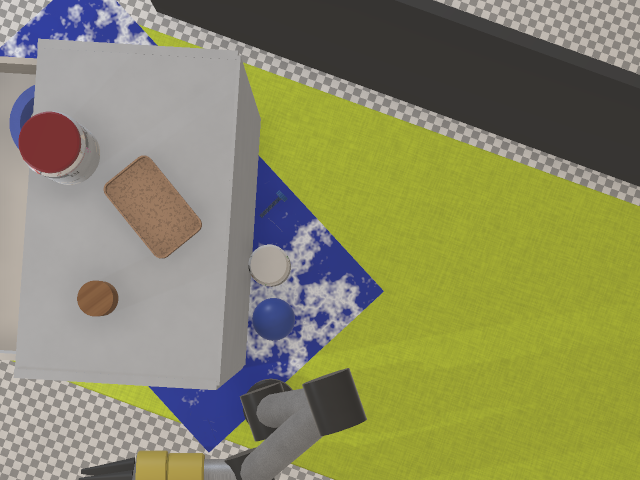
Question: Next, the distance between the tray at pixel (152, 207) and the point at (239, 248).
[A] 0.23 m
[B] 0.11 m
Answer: [A]

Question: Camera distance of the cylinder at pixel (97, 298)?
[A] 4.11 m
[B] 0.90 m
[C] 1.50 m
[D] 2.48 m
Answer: [C]

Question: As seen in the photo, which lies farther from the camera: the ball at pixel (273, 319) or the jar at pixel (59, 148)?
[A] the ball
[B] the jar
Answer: [A]

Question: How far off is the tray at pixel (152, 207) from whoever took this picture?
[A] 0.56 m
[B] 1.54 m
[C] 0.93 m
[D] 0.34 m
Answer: [B]

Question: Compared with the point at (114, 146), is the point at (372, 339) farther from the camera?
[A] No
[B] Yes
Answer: [B]

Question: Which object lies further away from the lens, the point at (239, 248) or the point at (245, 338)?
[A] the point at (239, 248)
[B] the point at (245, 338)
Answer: [B]

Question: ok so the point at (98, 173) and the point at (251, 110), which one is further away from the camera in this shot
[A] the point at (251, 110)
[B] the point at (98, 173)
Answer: [A]

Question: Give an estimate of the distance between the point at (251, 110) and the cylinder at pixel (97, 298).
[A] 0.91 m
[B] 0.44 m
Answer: [B]

